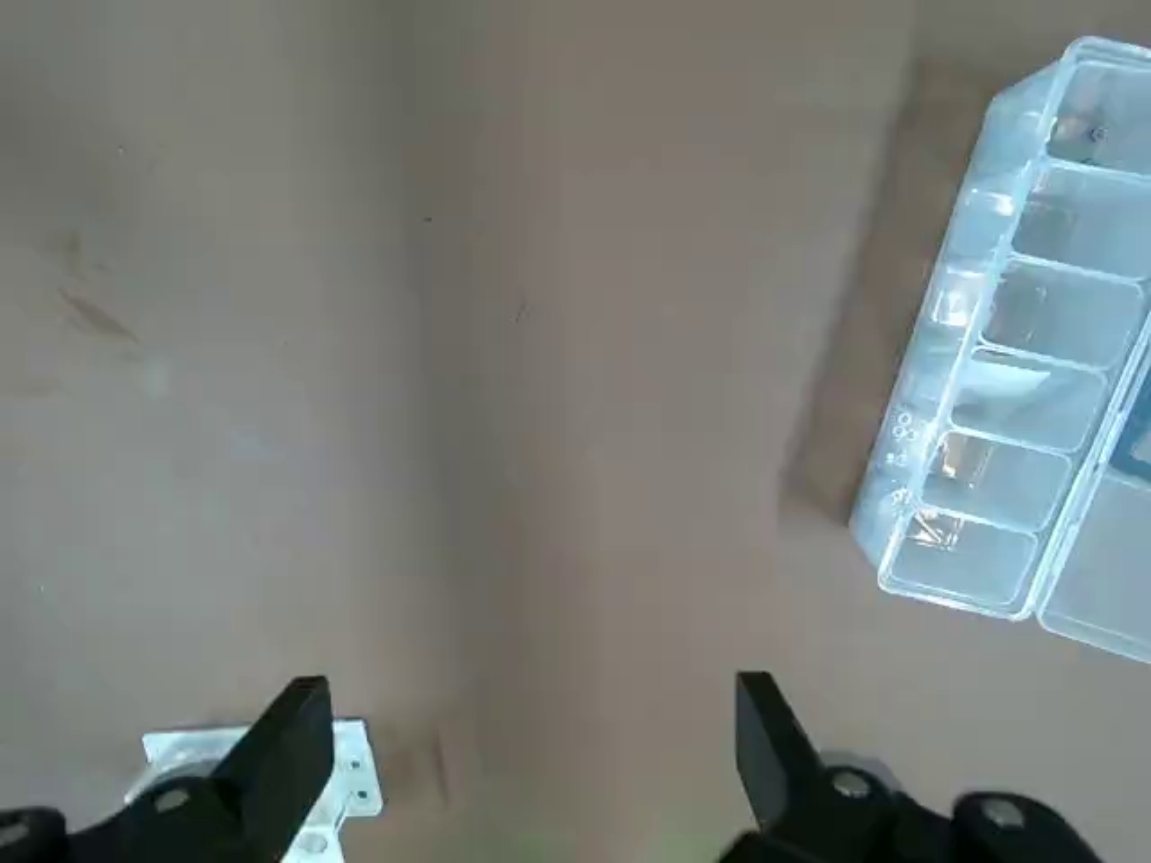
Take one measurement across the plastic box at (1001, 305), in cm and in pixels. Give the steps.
Real size ≈ 35.6 cm
Edge pixels: (1001, 94), (1001, 615)
Apparent size = 615 − 94 = 521 px
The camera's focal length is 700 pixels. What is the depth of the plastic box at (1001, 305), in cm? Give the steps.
Depth = focal length × real size ÷ apparent size = 700 × 35.6 ÷ 521 = 47.8 cm
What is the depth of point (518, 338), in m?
0.55
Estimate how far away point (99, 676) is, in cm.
65.3
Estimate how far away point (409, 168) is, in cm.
52.2
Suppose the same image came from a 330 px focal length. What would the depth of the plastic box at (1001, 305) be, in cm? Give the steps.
Depth = focal length × real size ÷ apparent size = 330 × 35.6 ÷ 521 = 22.5 cm
